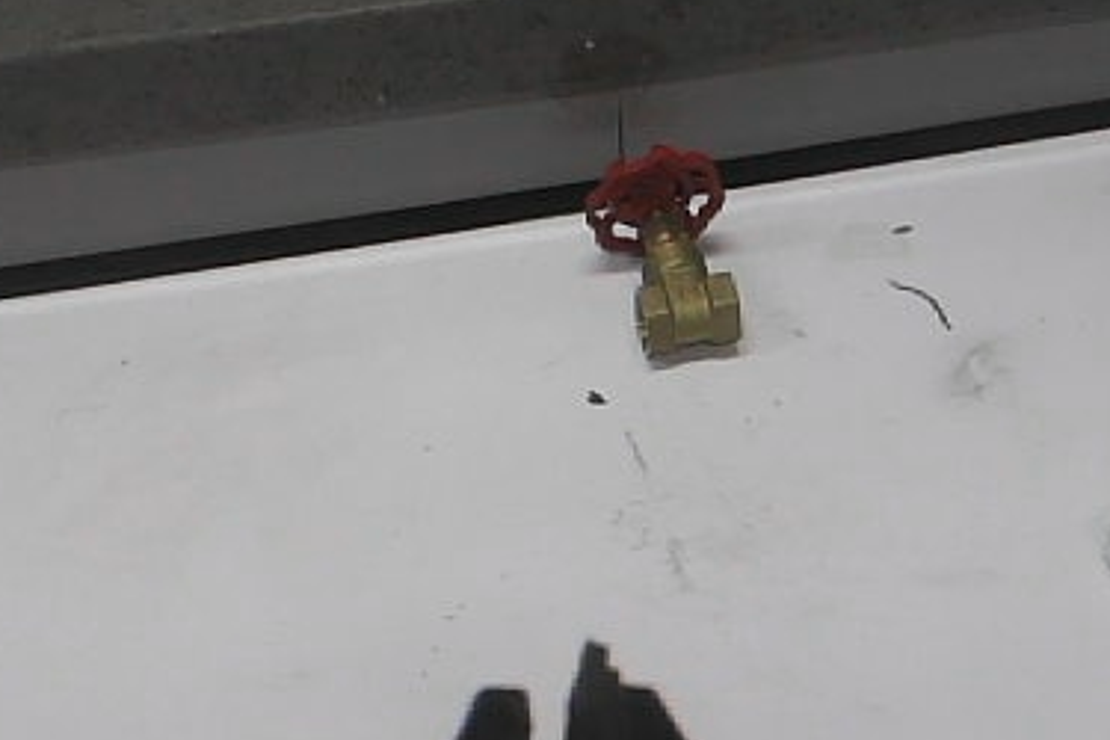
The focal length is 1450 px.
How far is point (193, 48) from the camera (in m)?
0.502
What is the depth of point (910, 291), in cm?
52.3
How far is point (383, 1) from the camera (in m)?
0.507
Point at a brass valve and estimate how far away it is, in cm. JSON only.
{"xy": [667, 193], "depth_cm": 52.0}
